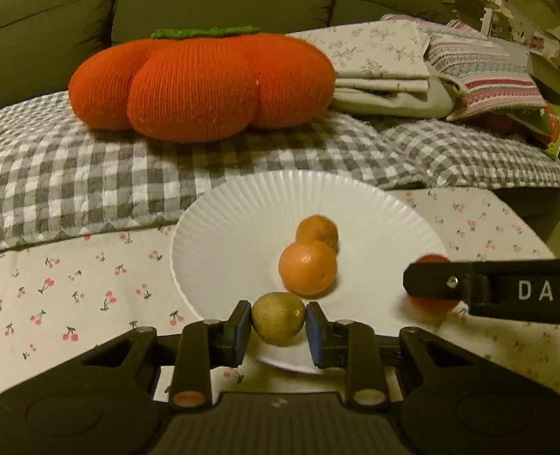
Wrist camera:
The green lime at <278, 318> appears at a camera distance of 0.141 metres.
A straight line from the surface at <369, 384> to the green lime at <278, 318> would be 0.079 metres long.
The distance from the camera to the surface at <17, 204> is 0.227 metres.
